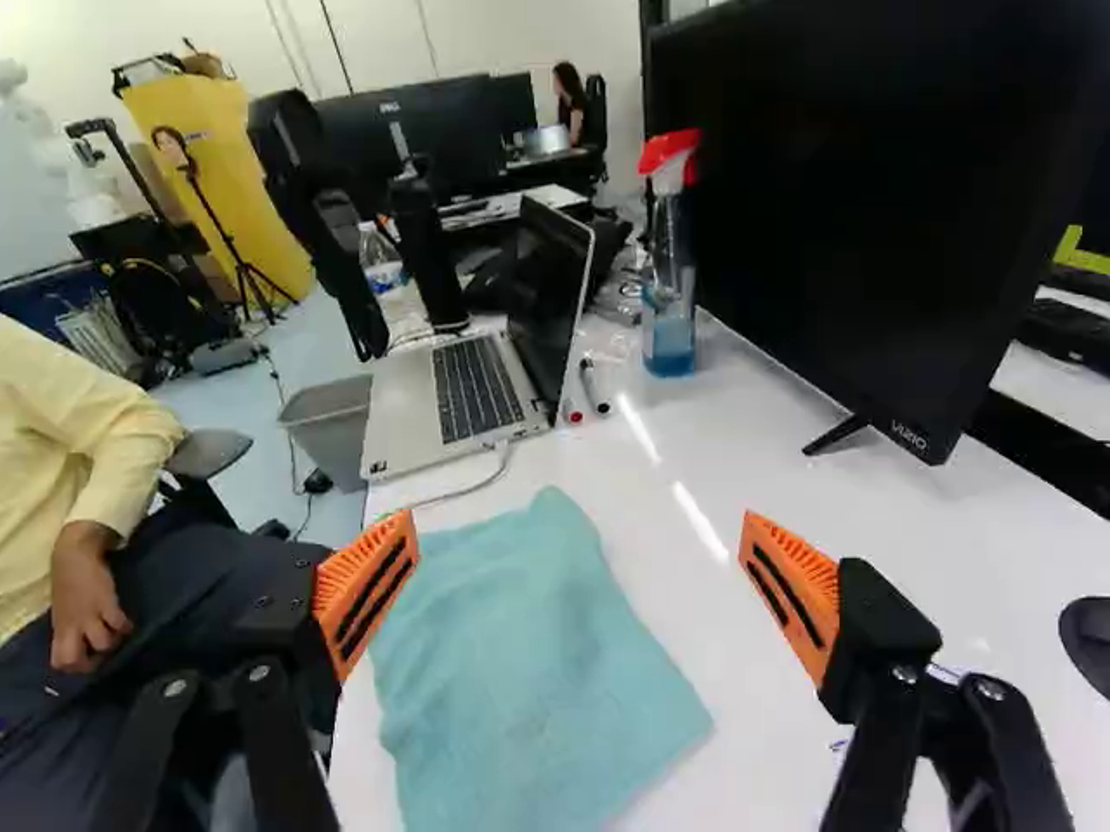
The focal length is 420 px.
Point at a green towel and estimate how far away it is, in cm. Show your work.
Position in the image: (522, 678)
Edge pixels: (394, 758), (631, 611)
Apparent size = √((631 − 394)² + (758 − 611)²) = 279 px
True size ≈ 17.3 cm
Depth = focal length × true size / apparent size = 420 × 17.3 / 279 = 26.0 cm
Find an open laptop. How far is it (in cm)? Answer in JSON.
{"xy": [460, 390], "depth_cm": 57.9}
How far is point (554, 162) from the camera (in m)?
3.12
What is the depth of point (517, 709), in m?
0.25
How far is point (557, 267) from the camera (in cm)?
47.9
